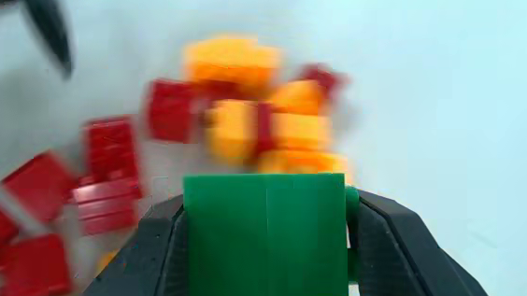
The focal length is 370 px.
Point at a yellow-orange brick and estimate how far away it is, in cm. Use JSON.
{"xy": [232, 129], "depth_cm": 19.6}
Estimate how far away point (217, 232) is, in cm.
8.9
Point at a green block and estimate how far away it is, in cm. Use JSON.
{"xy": [269, 250], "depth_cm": 8.9}
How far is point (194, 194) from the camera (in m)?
0.090
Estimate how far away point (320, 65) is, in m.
0.257
